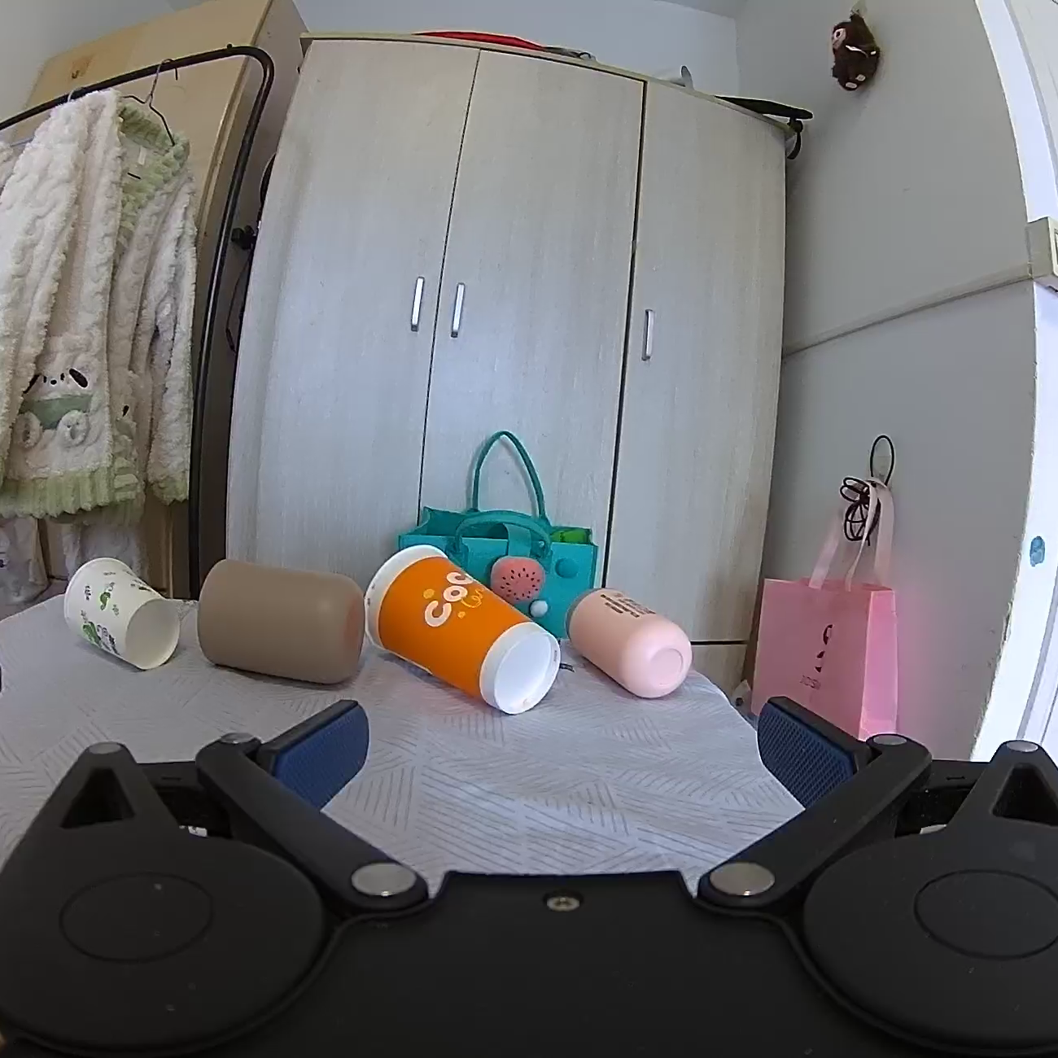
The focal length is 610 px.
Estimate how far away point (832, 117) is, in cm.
94.7
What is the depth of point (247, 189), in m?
1.098
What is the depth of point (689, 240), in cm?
109.1
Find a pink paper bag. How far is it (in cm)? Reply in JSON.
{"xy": [831, 651], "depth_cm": 88.5}
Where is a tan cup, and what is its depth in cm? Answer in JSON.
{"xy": [280, 620], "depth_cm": 36.7}
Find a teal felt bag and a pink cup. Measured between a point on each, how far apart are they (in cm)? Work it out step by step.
Teal felt bag: at (500, 536), depth ~ 94.0 cm
Pink cup: at (630, 642), depth ~ 43.1 cm
Offset across the image ~ 17.4 cm
Depth offset = 94.0 - 43.1 = 50.9 cm
Straight-line distance = sqrt(offset across the image**2 + depth offset**2) = sqrt(17.4**2 + 50.9**2) = 53.8 cm
